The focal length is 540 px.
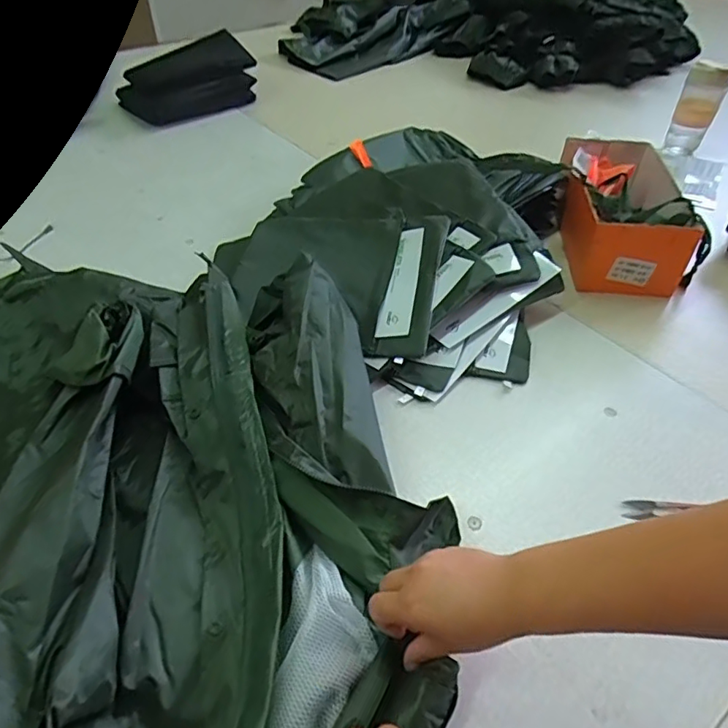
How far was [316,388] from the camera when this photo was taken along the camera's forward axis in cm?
58.2

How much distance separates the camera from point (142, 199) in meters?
1.01

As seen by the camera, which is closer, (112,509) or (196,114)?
(112,509)

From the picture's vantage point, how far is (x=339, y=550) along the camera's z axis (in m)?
0.50

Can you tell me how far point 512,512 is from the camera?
1.875 feet

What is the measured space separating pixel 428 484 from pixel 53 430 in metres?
0.40

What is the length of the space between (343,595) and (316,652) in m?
0.05

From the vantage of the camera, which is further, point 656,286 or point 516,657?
point 656,286

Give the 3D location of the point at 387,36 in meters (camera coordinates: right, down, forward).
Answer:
(0.071, -0.976, 1.617)

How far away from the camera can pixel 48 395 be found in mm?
666

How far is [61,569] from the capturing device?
17.37 inches

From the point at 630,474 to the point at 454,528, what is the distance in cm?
22.5

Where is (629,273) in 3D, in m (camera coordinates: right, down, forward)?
(0.402, -0.138, 0.821)

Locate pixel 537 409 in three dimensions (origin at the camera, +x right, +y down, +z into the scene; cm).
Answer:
(21.3, 5.6, 66.5)

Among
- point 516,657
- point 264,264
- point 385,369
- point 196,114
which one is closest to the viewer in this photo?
point 516,657

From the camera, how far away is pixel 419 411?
660 mm

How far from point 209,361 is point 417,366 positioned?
0.26 metres

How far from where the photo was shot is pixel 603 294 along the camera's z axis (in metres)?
0.85

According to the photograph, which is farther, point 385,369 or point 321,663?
point 385,369

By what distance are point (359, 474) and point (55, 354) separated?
0.43 meters

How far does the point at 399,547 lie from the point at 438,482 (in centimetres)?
10.7

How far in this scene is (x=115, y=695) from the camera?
434 millimetres

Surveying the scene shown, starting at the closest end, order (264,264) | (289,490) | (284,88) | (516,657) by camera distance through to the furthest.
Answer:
(516,657)
(289,490)
(264,264)
(284,88)
